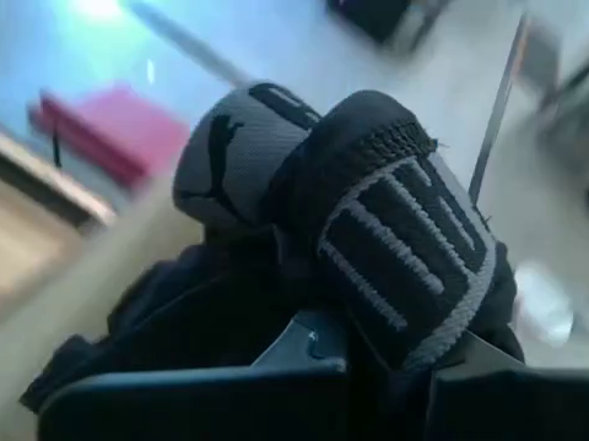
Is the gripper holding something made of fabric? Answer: Yes, the gripper is holding something made of fabric.
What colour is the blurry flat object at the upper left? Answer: It is pinkish red.
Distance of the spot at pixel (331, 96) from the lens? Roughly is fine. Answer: 203 cm.
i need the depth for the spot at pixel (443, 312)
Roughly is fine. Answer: 7 cm.
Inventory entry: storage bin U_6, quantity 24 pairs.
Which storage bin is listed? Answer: The storage bin listed is U_6.
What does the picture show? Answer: A gripper holds a bundle of dark and grey knitted fabric, likely socks, above a blurry background with a pinkish-red object on the left.
